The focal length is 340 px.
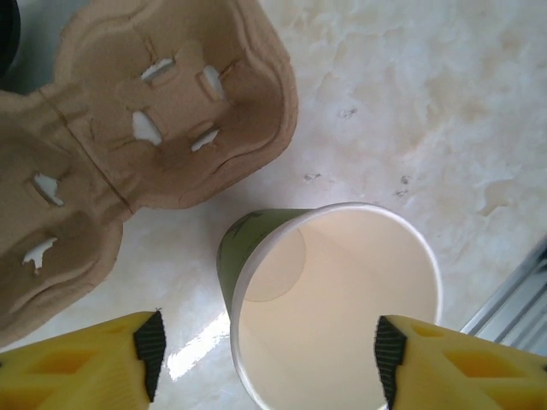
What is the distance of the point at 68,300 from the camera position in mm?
150

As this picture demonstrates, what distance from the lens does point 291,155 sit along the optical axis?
0.749 ft

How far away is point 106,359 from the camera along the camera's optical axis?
0.066 meters

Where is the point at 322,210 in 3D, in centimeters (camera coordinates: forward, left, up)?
(11.8, -1.9, -0.1)

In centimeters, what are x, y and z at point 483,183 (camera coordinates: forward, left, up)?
(28.5, -18.5, 2.1)

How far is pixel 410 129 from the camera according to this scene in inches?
10.10

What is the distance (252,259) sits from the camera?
0.116 meters

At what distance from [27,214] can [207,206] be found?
0.098m

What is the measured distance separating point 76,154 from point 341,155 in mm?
166

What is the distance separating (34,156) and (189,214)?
8.6cm

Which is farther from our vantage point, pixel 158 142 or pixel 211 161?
pixel 158 142

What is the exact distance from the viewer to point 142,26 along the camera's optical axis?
0.520ft

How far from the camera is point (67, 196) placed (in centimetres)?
18.2

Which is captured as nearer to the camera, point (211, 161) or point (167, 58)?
point (211, 161)

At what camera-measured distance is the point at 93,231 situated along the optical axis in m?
0.170

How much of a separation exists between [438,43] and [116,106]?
0.239 m

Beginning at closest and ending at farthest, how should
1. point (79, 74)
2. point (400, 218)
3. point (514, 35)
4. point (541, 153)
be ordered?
point (400, 218), point (79, 74), point (514, 35), point (541, 153)

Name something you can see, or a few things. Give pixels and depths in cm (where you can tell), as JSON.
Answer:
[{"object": "lidless green cup", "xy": [333, 299]}, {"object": "cardboard carrier", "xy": [154, 128], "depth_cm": 19.8}]
